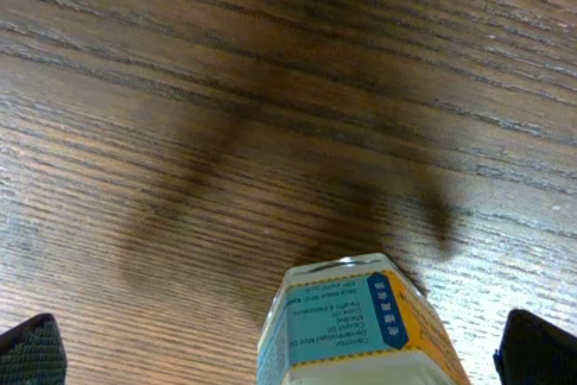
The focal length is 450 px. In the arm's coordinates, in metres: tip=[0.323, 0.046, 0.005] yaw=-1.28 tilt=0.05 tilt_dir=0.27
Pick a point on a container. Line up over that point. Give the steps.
Container: at (357, 359)
Spot straight below the gripper: (281, 336)
Error right in the image ≈ 0.013 m
Error up in the image ≈ 0.010 m (as if seen from straight overhead; perspective puts the point's pixel below the landing spot)
Image right, in the arm's axes = (cos(yaw), sin(yaw)) = (cos(-1.28), sin(-1.28)) = (0.287, -0.958)
Image up, in the arm's axes = (-sin(yaw), cos(yaw)) = (0.958, 0.287)
Move = error right × image right + error up × image up = 0.013 × (0.287, -0.958) + 0.010 × (0.958, 0.287) = (0.013, -0.010) m
Goal = tip + move = (0.323, 0.046) + (0.013, -0.010) = (0.336, 0.036) m
Distance to move = √(0.013² + (-0.010)²) = 0.016 m
Lined up before the move (within 0.02 m)? 0.016 < 0.02, so yes
